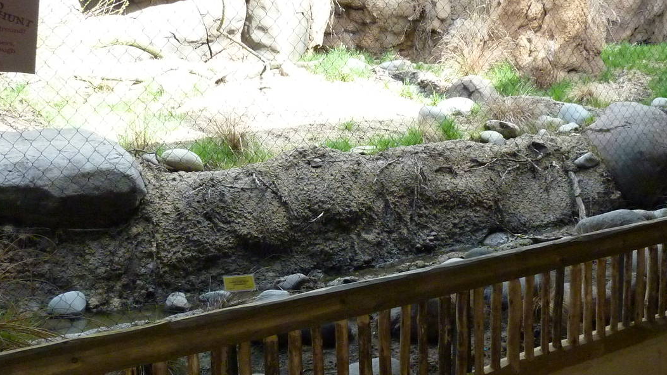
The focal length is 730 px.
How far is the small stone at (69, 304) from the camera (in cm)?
399.5
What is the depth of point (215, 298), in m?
4.061
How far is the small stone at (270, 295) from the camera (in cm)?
470.0
